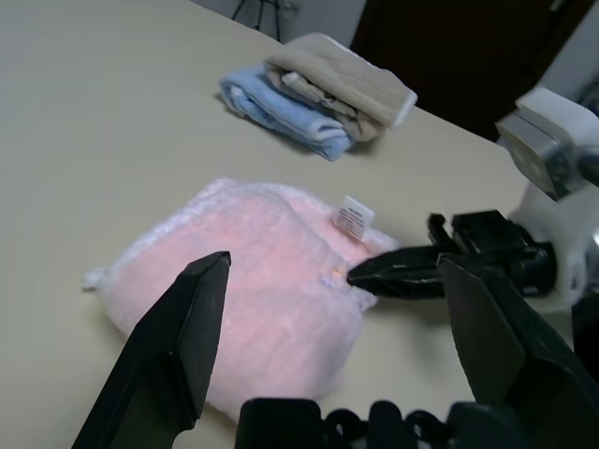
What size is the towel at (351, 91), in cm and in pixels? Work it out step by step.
True size ~ 15.9 cm
Endpoints: (282, 46), (400, 123)
Apparent size = sqrt((400 - 282)**2 + (123 - 46)**2) = 141 px
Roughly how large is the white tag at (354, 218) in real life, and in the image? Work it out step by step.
True size ~ 2.5 cm
Endpoints: (339, 209), (367, 227)
Apparent size = sqrt((367 - 339)**2 + (227 - 209)**2) = 33 px
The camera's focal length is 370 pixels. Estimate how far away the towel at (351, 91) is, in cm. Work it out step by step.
Distance = focal length * true size / apparent size = 370 * 15.9 / 141 = 41.7 cm
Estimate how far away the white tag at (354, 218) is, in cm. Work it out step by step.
Distance = focal length * true size / apparent size = 370 * 2.5 / 33 = 28.0 cm
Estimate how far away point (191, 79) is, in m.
0.476
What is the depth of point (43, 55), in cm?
42.2
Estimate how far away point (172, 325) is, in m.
0.081
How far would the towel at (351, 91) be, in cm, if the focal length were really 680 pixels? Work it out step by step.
Distance = focal length * true size / apparent size = 680 * 15.9 / 141 = 76.7 cm
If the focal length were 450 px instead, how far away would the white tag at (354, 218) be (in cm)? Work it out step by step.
Distance = focal length * true size / apparent size = 450 * 2.5 / 33 = 34.1 cm
